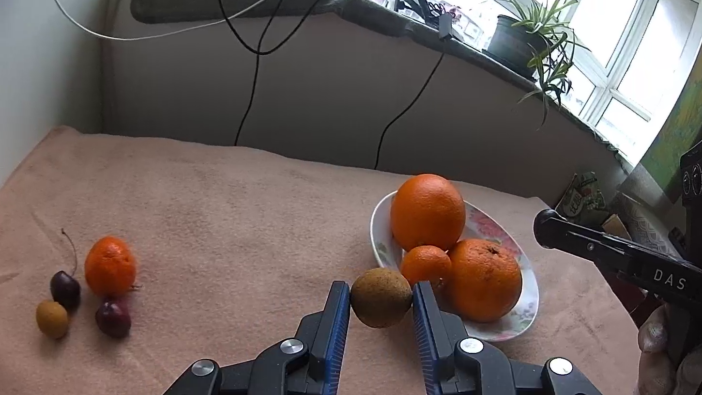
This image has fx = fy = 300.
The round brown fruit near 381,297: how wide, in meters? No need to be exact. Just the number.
0.03

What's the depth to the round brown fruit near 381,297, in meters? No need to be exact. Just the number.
0.12

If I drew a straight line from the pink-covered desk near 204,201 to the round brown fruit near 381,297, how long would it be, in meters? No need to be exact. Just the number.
0.19

